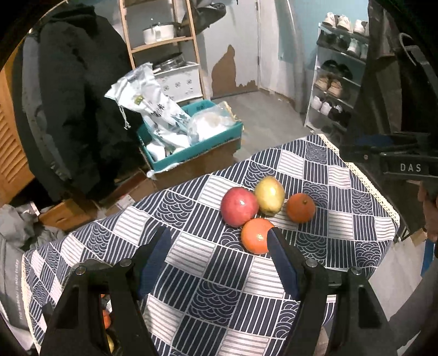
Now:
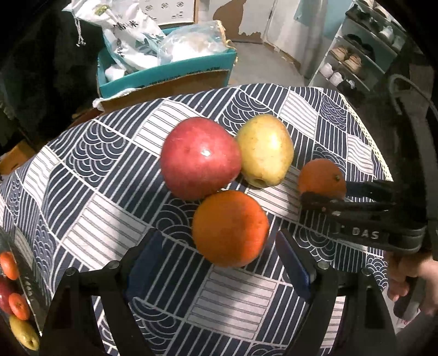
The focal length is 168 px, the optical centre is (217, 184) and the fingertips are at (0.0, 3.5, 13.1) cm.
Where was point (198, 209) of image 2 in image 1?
[243, 230]
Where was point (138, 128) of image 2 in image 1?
[199, 194]
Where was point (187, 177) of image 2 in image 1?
[236, 215]
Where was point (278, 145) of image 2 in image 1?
[275, 192]
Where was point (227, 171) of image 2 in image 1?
[253, 209]
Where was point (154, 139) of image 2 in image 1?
[210, 199]
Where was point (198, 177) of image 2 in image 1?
[241, 215]
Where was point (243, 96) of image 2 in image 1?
[254, 164]
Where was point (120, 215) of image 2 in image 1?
[199, 241]
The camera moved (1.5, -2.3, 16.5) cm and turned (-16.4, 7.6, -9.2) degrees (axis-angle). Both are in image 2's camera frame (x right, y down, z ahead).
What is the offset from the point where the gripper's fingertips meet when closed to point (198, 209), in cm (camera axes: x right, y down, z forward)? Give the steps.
Same point in image 1: (243, 230)
Lens distortion: too large to triangulate
Estimated depth ≈ 13.2 cm
Right of the camera = (x - centre x) × depth / focal length = (198 - 217) × 13.2 / 168 = -1.5 cm
Down from the camera = (y - centre y) × depth / focal length = (209 - 184) × 13.2 / 168 = 2.0 cm
Offset = (right, down, depth) - fingertips = (-1.5, 2.0, 13.2) - (0.0, 3.5, 13.1) = (-1.5, -1.5, 0.1) cm
Between the fingers? maybe
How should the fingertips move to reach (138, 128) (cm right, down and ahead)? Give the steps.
Same point in image 1: (199, 194)
Lens distortion: too large to triangulate
Estimated depth ≈ 17.8 cm
Right of the camera ≈ -9.6 cm
Down from the camera ≈ -6.7 cm
Offset = (right, down, depth) - fingertips = (-9.6, -6.7, 17.8) - (0.0, 3.5, 13.1) = (-9.6, -10.2, 4.7) cm
Between the fingers? no
